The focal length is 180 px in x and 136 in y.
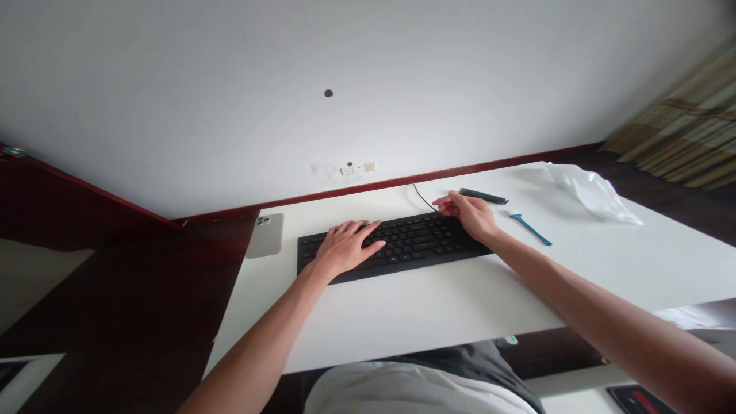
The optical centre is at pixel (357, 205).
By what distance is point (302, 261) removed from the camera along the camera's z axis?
0.375 m

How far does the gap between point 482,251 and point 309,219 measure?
41.0 centimetres

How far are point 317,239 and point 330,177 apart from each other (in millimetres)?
1039

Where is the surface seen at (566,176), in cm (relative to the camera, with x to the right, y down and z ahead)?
(53.0, -9.9, 45.1)

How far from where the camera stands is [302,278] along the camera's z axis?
0.302 meters

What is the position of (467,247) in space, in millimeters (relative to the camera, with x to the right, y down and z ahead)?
(218, 108, 355)

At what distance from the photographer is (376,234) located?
1.300 feet

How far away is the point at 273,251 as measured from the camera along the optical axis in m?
0.426

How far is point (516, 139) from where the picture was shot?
1376mm

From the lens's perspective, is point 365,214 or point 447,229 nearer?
point 447,229

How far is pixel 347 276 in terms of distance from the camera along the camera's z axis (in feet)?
1.126

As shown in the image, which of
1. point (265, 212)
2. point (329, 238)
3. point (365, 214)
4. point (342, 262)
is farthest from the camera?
point (265, 212)

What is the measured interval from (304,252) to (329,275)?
10.9 cm

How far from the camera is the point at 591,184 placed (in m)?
0.417

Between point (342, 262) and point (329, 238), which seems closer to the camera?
point (342, 262)

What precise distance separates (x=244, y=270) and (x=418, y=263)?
0.381 metres

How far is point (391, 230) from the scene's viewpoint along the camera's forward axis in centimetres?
40.0

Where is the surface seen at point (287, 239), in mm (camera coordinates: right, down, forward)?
(-177, 111, 445)

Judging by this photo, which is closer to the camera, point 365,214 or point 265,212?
point 365,214

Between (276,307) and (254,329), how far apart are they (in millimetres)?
44

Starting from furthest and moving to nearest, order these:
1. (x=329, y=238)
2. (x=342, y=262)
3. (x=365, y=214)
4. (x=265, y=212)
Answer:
(x=265, y=212) → (x=365, y=214) → (x=329, y=238) → (x=342, y=262)

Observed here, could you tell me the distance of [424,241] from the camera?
37.2 centimetres

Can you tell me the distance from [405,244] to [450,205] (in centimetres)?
14.5
